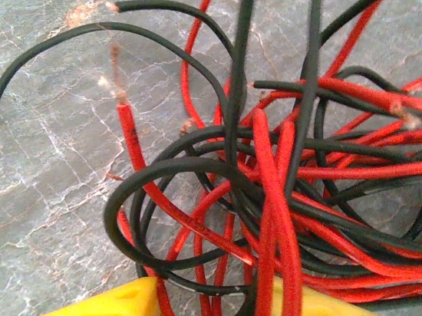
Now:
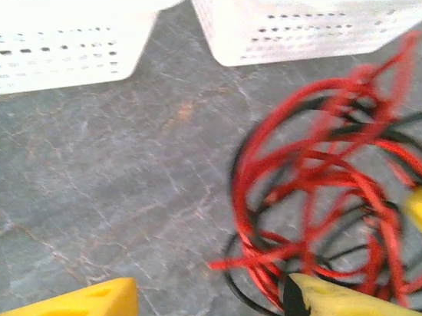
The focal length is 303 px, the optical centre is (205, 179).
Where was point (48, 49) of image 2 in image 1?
out of view
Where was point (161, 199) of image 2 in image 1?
[28, 173]
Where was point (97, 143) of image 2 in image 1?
out of view
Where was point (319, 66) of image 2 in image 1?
out of view
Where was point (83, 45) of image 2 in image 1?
out of view
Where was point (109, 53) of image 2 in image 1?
out of view
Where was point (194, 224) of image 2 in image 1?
[91, 213]
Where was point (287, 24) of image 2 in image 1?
out of view
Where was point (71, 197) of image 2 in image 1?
out of view
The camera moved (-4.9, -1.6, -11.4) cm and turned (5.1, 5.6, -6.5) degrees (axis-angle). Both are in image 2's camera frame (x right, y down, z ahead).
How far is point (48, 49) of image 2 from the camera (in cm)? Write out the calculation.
Same point in image 1: out of view, so can't triangulate
Depth by eye ≈ 18.2 cm
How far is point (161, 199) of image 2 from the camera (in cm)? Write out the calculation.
Same point in image 1: (28, 173)
Lens distortion: small
Without the rotation = (28, 173) rotated by (-5.1, -5.6, 6.5) degrees = (-14, 177)
Shift in x = -14 − 161 = -175 px
Pixels from centre = -14 − 205 = -219 px
Depth = (focal length × move right − pixels from centre × move ahead) ÷ shift = (303 × (-4.9) − (-219) × (-11.4)) ÷ (-175) = (-1484.7 − 2496.6) ÷ (-175) = -3981.3 ÷ (-175) = 22.8 cm
